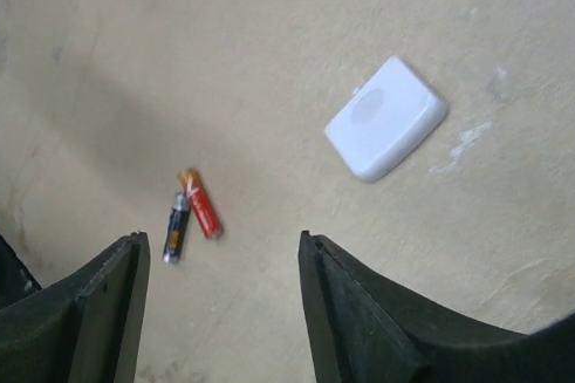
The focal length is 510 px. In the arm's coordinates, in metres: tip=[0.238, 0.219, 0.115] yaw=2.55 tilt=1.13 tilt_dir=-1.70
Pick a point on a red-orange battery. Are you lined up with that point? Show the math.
Red-orange battery: at (191, 183)
Going straight down, the gripper lands at: (386, 218)
Offset right in the image ≈ -0.114 m
Offset up in the image ≈ 0.017 m
Image right, in the arm's axes = (cos(yaw), sin(yaw)) = (cos(2.55), sin(2.55)) = (-0.830, 0.558)
Image up, in the arm's axes = (-sin(yaw), cos(yaw)) = (-0.558, -0.830)
Move = offset right × image right + offset up × image up = -0.114 × (-0.830, 0.558) + 0.017 × (-0.558, -0.830) = (0.085, -0.078) m
New position = tip + move = (0.238, 0.219) + (0.085, -0.078) = (0.323, 0.141) m
Length of the move = √(0.085² + (-0.078)²) = 0.115 m
Lined up (within 0.02 m)? 0.115 ≥ 0.02, so no
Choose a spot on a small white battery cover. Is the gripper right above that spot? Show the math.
Small white battery cover: at (391, 115)
Going straight down, the gripper lands at: (386, 218)
Offset right in the image ≈ 0.007 m
Offset up in the image ≈ 0.045 m
Image right, in the arm's axes = (cos(yaw), sin(yaw)) = (cos(2.55), sin(2.55)) = (-0.830, 0.558)
Image up, in the arm's axes = (-sin(yaw), cos(yaw)) = (-0.558, -0.830)
Move = offset right × image right + offset up × image up = 0.007 × (-0.830, 0.558) + 0.045 × (-0.558, -0.830) = (-0.031, -0.033) m
New position = tip + move = (0.238, 0.219) + (-0.031, -0.033) = (0.207, 0.186) m
Length of the move = √((-0.031)² + (-0.033)²) = 0.045 m
Lined up (within 0.02 m)? 0.045 ≥ 0.02, so no
